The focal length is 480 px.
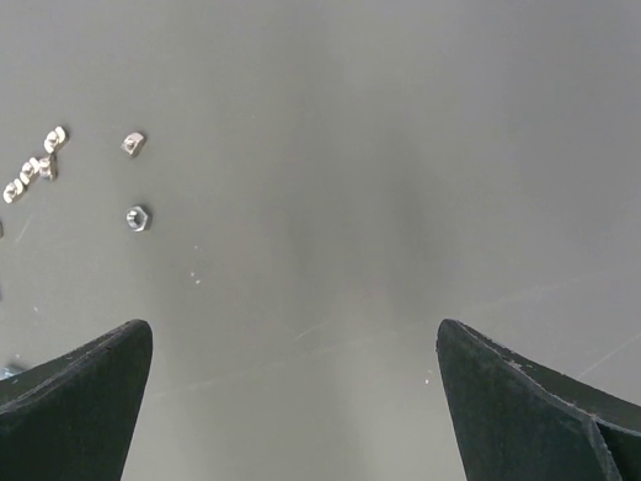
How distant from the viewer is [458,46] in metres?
0.232

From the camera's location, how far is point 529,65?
22.6cm

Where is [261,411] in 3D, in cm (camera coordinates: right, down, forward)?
(-3.3, 9.5, 26.1)

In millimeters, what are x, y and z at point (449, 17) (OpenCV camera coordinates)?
(60, -104, 232)

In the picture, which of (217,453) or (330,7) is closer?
(330,7)

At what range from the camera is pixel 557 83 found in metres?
0.224

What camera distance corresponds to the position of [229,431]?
26.6cm

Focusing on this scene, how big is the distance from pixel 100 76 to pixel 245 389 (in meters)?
0.193

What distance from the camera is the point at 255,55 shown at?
251 mm

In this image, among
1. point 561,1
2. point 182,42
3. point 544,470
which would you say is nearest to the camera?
point 544,470

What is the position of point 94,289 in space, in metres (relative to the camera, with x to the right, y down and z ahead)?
(-0.133, 0.029, 0.278)

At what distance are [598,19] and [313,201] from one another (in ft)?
0.497

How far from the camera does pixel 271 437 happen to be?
0.857 ft

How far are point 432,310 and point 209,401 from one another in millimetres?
134

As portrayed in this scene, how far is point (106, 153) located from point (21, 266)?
91 mm

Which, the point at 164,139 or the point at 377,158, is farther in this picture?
the point at 164,139

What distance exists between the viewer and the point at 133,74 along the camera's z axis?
0.871 feet

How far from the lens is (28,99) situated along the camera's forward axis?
279 millimetres

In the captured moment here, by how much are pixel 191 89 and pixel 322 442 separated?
203 mm

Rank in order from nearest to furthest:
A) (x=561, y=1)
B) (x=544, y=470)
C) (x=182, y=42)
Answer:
(x=544, y=470), (x=561, y=1), (x=182, y=42)

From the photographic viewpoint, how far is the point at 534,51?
0.739ft

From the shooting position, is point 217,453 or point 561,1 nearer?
point 561,1

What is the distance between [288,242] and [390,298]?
2.36 inches
